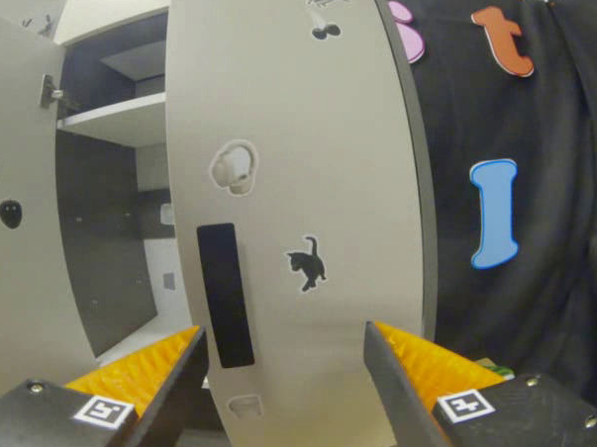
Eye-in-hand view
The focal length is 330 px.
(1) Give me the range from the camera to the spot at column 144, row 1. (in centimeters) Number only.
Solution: 31.5
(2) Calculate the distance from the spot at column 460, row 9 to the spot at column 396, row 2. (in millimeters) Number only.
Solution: 195
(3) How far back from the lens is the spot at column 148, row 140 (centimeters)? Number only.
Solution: 58.2
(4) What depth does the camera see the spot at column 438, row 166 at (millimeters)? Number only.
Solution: 666
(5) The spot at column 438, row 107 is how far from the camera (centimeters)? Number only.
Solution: 64.0
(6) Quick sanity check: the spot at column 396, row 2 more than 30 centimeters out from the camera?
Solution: Yes.
